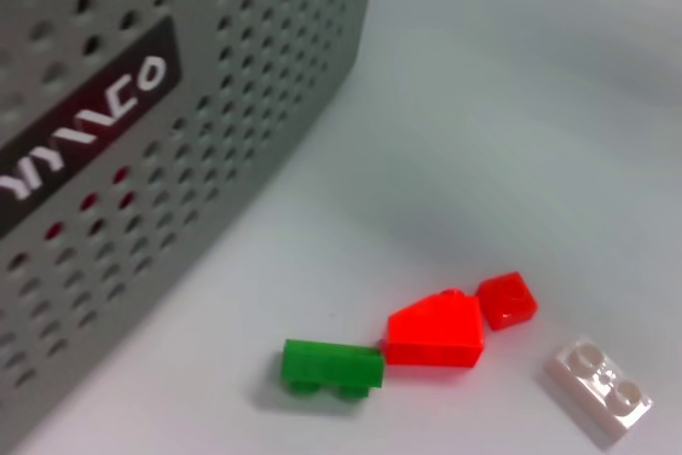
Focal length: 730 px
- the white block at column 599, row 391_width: 1.8 centimeters
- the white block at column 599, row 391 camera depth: 23.8 centimeters
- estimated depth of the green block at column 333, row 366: 22.6 centimeters
